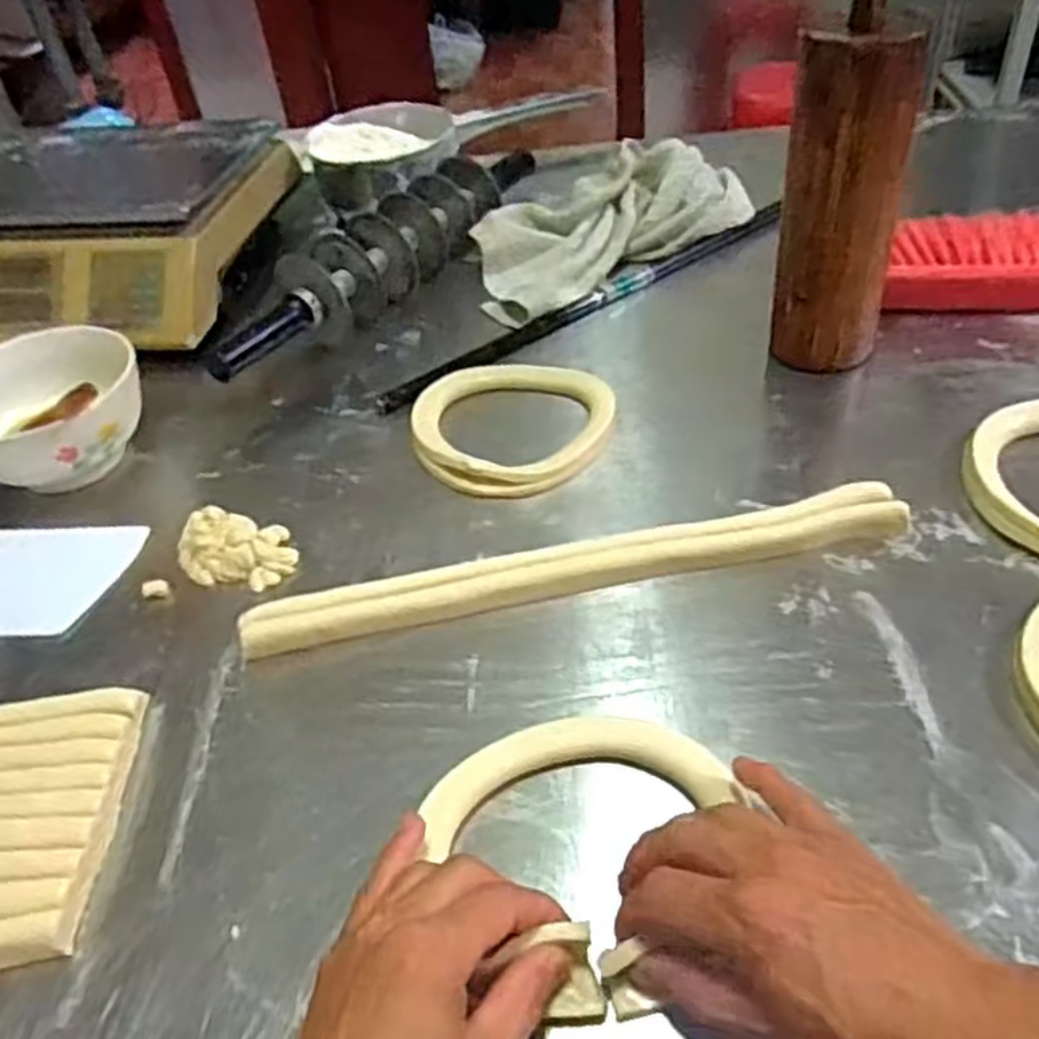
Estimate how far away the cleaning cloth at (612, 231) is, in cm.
85.5
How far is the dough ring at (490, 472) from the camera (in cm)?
68.4
